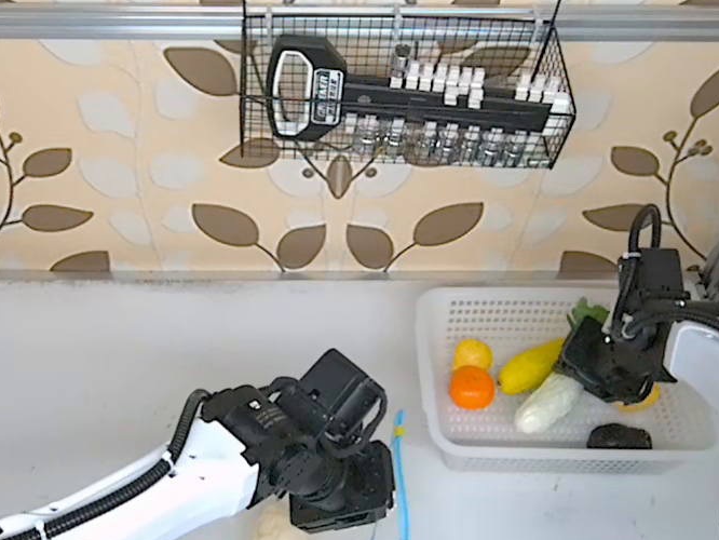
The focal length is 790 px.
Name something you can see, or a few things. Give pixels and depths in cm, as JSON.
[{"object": "dark eggplant toy", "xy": [610, 435], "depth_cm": 98.3}, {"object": "black tool in wire basket", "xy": [311, 94], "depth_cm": 85.9}, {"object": "small yellow lemon toy", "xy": [471, 352], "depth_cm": 107.8}, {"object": "orange toy fruit", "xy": [470, 387], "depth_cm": 105.0}]
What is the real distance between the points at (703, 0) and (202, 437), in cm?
81.0
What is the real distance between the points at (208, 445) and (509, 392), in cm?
62.2
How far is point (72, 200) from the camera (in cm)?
115.7
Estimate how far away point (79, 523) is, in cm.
49.0
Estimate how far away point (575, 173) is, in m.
1.119
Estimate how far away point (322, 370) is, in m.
0.648
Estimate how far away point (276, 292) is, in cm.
122.4
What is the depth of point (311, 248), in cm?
122.8
